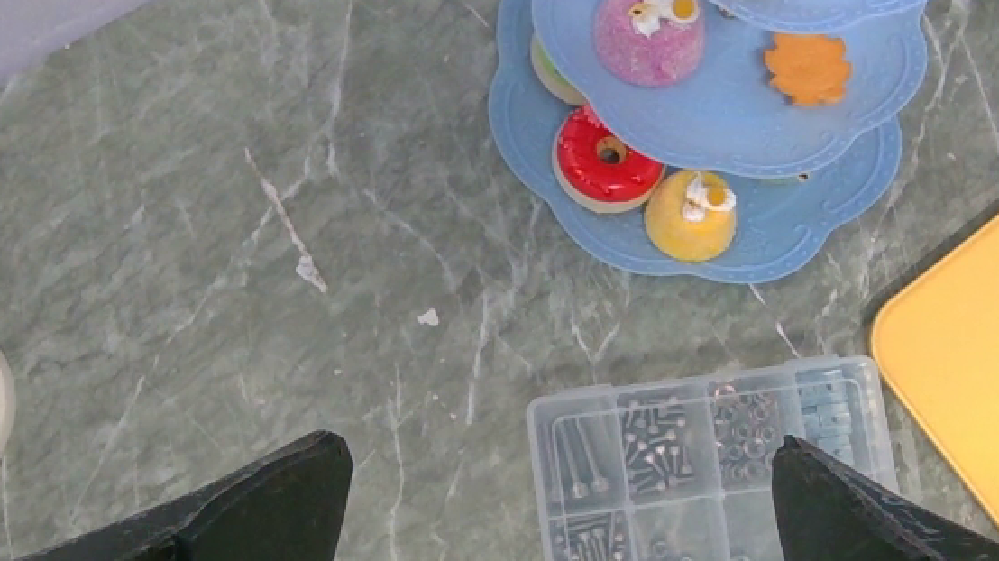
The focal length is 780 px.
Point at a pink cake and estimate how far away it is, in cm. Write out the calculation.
Pixel: (650, 31)
Opposite edges: (602, 0), (697, 63)
Span in the image = √((697 − 602)² + (63 − 0)²) = 114 px
Physical span ≈ 5.4 cm
Distance = focal length × physical span / span in the image = 780 × 5.4 / 114 = 36.9 cm
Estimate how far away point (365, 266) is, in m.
0.479
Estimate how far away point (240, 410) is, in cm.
46.5
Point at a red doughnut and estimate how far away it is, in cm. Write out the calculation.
Pixel: (608, 175)
Opposite edges: (558, 136), (642, 201)
Span in the image = √((642 − 558)² + (201 − 136)²) = 106 px
Physical span ≈ 6.3 cm
Distance = focal length × physical span / span in the image = 780 × 6.3 / 106 = 46.4 cm
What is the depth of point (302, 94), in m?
0.490
